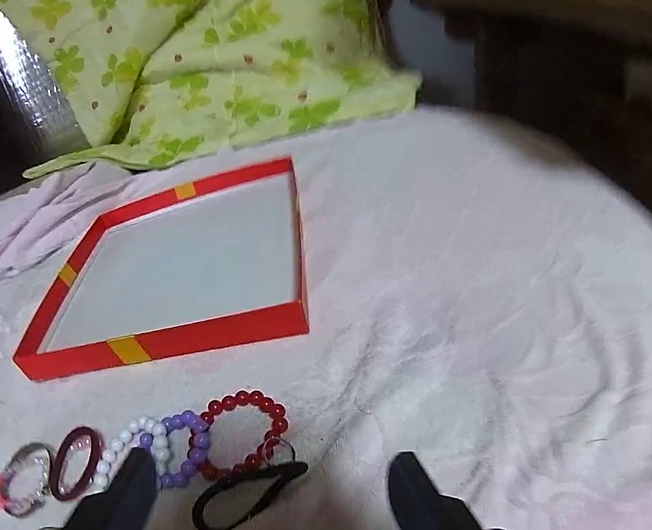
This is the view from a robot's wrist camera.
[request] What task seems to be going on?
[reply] The gripper seems to be picking up bracelets, probably to put them in the box.
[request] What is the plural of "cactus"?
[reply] Cacti or cactuses.
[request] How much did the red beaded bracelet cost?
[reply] Can't tell from the photo.
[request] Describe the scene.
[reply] An open, shallow red box with yellow bands sits empty on a white cloth. Several bracelets and bands, some beaded in red, purple and white, lie in a row in front of it. Behind is a light green fabric with a clover-like leaf pattern, and two dark gripper tips show at the bottom edge.
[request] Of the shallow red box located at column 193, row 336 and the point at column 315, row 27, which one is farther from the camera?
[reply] the point at column 315, row 27
